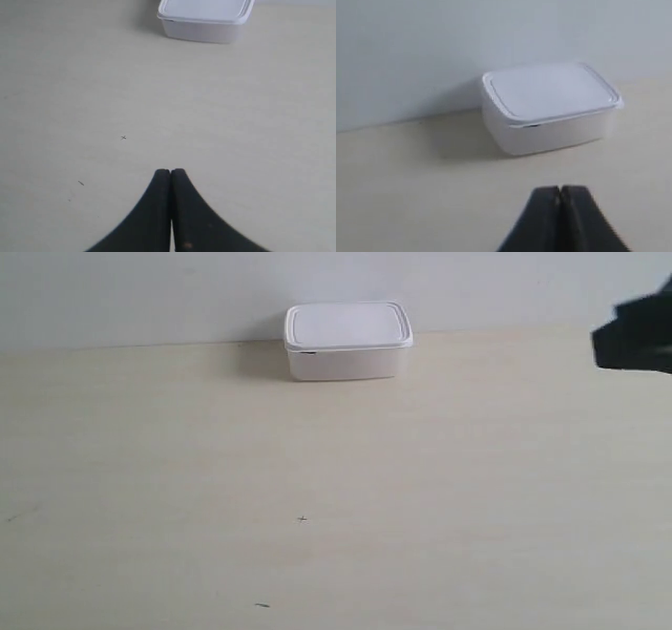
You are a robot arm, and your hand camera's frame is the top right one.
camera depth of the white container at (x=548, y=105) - 0.634 metres
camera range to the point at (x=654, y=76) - 0.830 metres
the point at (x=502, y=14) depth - 0.627 metres
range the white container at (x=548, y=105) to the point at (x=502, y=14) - 0.136 metres
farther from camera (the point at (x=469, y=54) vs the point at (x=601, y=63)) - the point at (x=601, y=63)
